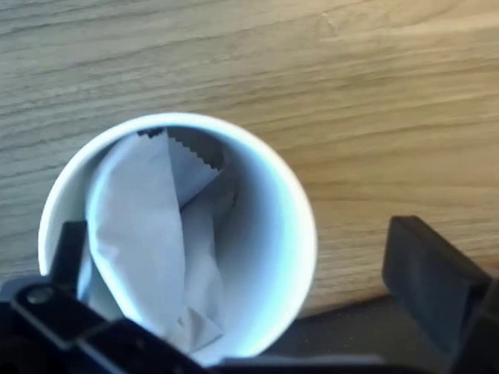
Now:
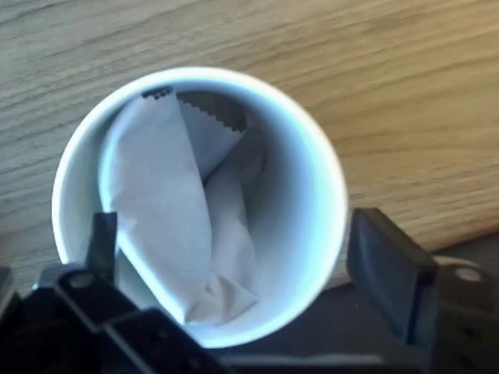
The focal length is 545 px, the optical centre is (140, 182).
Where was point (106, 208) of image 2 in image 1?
[91, 235]
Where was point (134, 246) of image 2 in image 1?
[116, 274]
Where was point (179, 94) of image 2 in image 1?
[169, 131]
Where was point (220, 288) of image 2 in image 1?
[190, 320]
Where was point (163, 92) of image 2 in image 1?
[156, 131]
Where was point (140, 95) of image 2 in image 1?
[136, 133]
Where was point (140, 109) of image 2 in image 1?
[134, 146]
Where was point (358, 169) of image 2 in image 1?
[319, 214]
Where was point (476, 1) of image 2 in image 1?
[439, 72]
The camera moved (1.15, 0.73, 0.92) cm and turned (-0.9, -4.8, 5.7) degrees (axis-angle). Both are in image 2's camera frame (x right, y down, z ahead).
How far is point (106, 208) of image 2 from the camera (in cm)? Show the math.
Same point in image 1: (91, 235)
Lens distortion: small
Without the rotation = (91, 235) rotated by (0.9, 4.8, -5.7) degrees = (142, 229)
Parallax in x = 142 - 106 = 36 px
Pixels from centre = 142 - 140 = 2 px
Depth = (focal length · move right - pixels from centre · move ahead) / parallax = (545 · 1.15 - 2 · 0.92) / 36 = (626.75 - 1.84) / 36 = 624.91 / 36 = 17.4 cm
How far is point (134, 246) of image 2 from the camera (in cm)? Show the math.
Same point in image 1: (116, 274)
Lens distortion: small
Without the rotation = (116, 274) rotated by (0.9, 4.8, -5.7) degrees = (170, 265)
Parallax in x = 170 - 134 = 36 px
Pixels from centre = 170 - 140 = 30 px
Depth = (focal length · move right - pixels from centre · move ahead) / parallax = (545 · 1.15 - 30 · 0.92) / 36 = (626.75 - 27.6) / 36 = 599.15 / 36 = 16.6 cm
